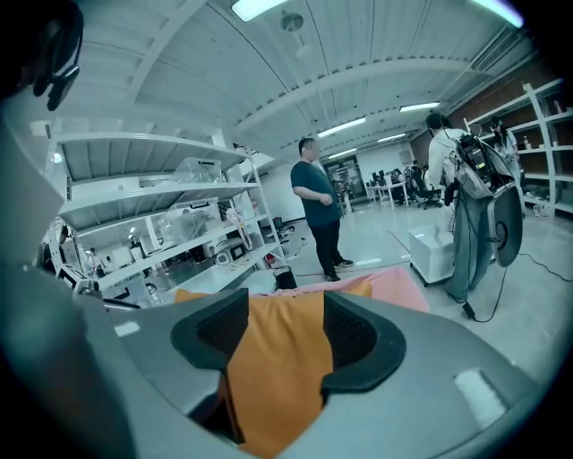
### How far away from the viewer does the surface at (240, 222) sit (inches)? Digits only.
53.2

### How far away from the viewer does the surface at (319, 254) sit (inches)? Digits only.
67.1

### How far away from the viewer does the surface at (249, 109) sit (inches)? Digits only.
79.3

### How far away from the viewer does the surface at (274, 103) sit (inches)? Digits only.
78.8

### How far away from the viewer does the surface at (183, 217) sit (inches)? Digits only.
35.6

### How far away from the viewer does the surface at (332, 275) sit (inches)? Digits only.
65.7

